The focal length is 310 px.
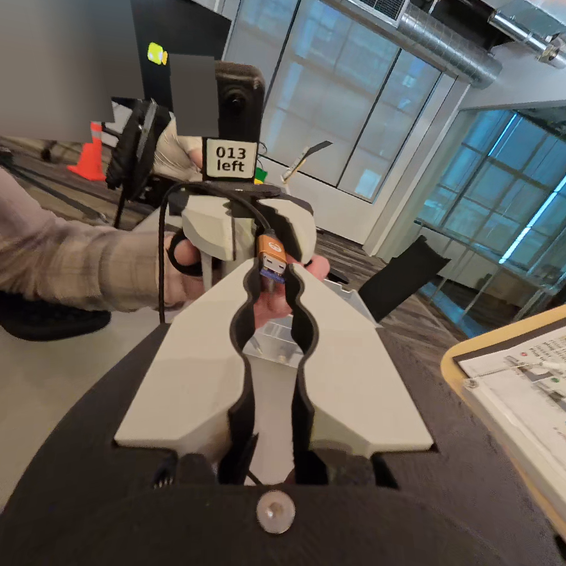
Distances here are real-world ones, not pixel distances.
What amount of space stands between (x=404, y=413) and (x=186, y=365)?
0.174ft

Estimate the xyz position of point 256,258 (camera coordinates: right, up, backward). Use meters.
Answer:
(-0.012, 0.009, -0.133)

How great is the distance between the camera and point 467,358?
38.4cm

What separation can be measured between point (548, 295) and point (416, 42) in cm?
332.9

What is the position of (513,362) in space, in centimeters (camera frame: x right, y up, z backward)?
(25.9, -9.2, -36.0)

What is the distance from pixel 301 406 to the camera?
73mm

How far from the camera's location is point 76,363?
37.0cm

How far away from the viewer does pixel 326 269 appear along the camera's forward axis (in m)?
0.25

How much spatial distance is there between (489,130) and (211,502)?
650.6 cm

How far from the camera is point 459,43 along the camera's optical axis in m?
4.01

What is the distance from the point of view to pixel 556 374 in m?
0.33

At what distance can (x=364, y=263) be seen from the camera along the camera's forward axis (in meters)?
4.90

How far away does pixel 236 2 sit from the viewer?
162.82 inches

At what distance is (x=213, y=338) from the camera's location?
0.09m

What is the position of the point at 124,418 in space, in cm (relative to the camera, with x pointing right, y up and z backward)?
(-3.4, -2.9, -6.5)
